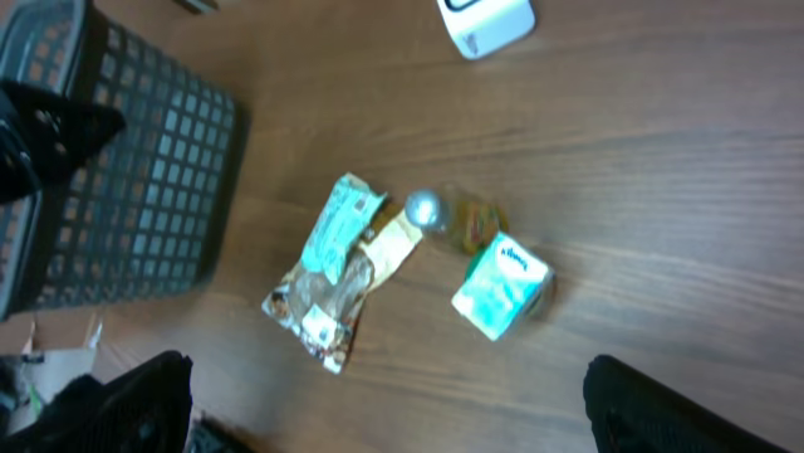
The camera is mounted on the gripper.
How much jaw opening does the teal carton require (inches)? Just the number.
3.0
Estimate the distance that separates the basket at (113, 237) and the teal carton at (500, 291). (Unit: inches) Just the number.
20.0
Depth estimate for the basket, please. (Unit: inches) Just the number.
21.2
